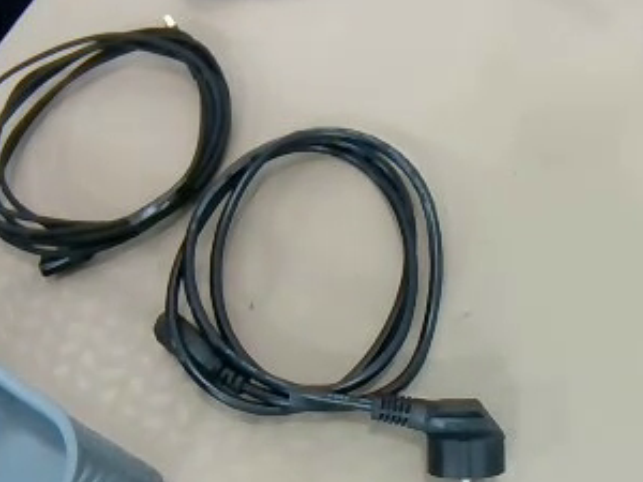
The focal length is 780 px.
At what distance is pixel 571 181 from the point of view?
0.423 m

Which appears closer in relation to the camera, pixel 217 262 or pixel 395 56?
pixel 217 262

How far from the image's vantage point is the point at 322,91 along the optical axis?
1.544ft

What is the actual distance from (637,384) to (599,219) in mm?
96

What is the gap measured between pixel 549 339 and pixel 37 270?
302mm

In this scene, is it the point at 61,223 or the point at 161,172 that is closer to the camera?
the point at 61,223

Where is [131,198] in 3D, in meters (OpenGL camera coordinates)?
(-0.115, 0.028, -0.462)

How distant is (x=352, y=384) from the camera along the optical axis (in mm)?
385

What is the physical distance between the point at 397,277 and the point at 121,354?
16.0 centimetres

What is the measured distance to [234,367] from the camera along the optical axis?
390mm

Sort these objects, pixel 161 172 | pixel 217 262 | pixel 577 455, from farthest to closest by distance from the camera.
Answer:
1. pixel 161 172
2. pixel 217 262
3. pixel 577 455

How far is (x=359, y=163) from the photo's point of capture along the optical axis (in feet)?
1.437

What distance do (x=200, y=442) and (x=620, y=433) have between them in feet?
0.719

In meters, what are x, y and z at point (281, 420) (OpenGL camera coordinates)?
(-0.022, -0.092, -0.394)

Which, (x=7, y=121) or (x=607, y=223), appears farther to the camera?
(x=7, y=121)

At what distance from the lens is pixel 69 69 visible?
51.0 cm

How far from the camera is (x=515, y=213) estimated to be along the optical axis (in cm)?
41.9

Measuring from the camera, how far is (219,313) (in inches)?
16.07

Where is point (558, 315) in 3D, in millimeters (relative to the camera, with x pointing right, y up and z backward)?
(124, -38, -393)

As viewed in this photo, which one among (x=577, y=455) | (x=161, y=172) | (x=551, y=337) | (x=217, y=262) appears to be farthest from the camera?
(x=161, y=172)

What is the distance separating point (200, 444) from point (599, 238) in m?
0.243

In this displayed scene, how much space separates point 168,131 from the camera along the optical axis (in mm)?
476

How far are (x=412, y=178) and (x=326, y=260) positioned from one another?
0.211 ft
